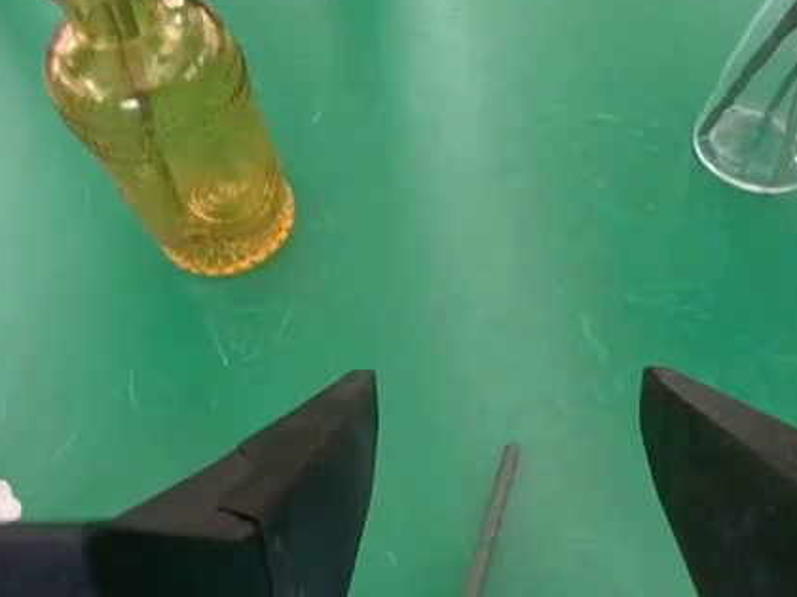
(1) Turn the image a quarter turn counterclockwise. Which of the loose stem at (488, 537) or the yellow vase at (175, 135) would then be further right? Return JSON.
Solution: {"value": "the loose stem"}
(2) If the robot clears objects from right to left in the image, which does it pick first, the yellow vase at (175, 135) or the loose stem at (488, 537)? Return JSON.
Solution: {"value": "the loose stem"}
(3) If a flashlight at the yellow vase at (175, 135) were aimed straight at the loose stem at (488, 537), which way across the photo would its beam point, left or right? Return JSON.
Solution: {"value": "right"}
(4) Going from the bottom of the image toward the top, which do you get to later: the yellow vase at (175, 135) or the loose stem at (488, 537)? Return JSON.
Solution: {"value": "the yellow vase"}
